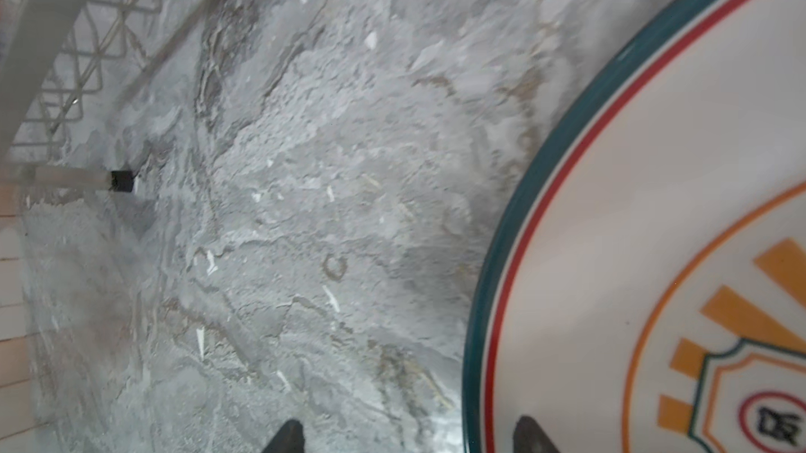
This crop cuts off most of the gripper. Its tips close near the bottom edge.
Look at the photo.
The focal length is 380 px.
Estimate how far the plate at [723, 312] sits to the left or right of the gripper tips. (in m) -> right: 0.068
